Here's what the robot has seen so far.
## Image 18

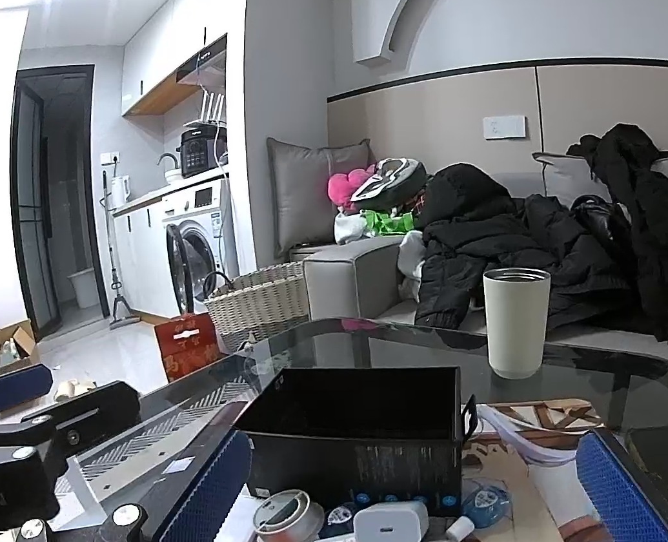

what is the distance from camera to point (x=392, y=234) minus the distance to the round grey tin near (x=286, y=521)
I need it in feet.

Looks like 3.7 feet.

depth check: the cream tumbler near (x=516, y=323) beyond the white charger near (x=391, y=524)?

yep

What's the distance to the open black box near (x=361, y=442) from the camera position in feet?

Somewhere near 0.8 feet.

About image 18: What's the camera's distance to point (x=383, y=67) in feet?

It's 5.6 feet away.

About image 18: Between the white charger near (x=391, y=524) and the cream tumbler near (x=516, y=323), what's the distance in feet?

Around 1.0 feet.

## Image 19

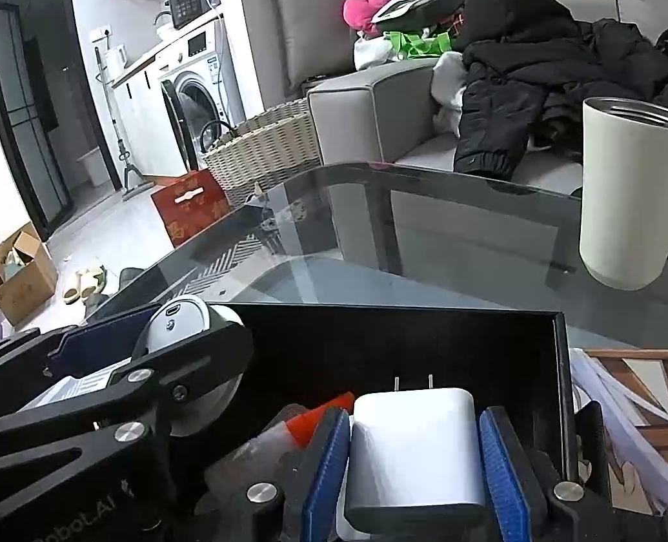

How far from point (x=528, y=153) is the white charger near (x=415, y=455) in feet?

I get 2.4 feet.

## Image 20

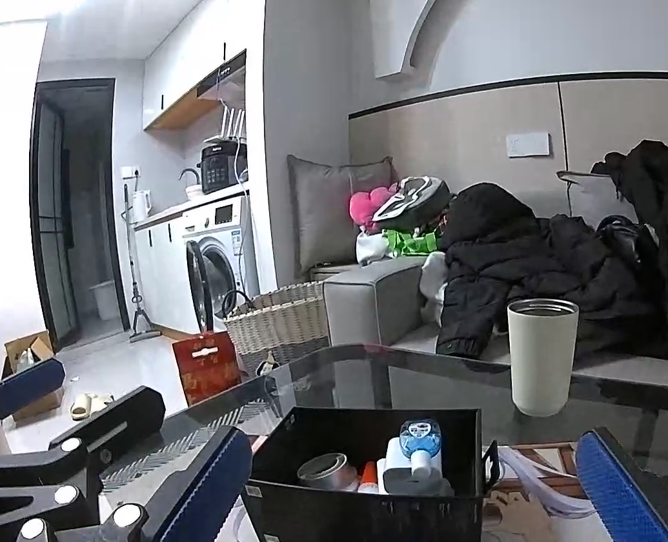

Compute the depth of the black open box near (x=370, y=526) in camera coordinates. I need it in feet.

Somewhere near 0.7 feet.

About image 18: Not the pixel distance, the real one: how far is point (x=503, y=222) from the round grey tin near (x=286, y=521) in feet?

Estimated: 3.4 feet.

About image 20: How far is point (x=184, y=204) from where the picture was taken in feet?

7.1 feet, roughly.

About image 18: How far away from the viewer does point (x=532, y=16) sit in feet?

4.0 feet or so.

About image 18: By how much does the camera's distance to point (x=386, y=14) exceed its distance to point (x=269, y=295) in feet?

Roughly 0.9 feet farther from the camera.

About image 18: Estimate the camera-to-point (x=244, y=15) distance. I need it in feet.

The depth is 4.8 feet.

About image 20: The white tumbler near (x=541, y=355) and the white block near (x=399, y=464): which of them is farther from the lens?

The white tumbler is the farther one.

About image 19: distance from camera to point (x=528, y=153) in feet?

About 2.2 feet.

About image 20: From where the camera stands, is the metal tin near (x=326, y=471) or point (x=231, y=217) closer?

the metal tin near (x=326, y=471)

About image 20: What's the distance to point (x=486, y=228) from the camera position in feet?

Around 3.7 feet.

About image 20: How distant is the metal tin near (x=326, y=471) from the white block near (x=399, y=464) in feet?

Just about 0.3 feet.

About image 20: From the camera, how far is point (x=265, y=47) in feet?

Looks like 5.0 feet.

